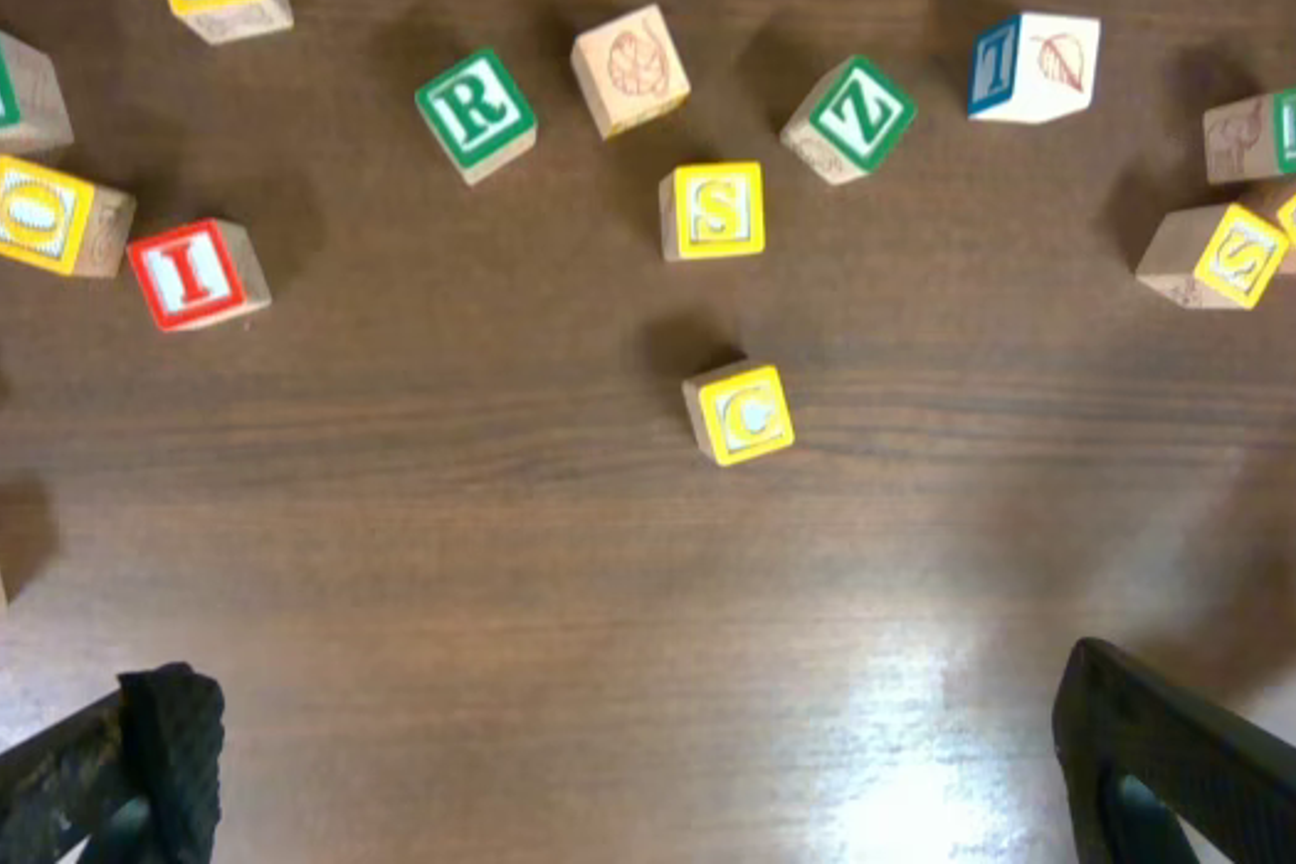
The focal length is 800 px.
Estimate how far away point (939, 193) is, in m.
0.318
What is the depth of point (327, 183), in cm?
29.0
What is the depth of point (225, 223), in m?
0.269
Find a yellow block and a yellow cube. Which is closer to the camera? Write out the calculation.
Yellow block: at (38, 198), depth ≈ 25.2 cm
Yellow cube: at (736, 398), depth ≈ 28.7 cm
Comparison: 25.2 < 28.7
Closer to the camera: yellow block
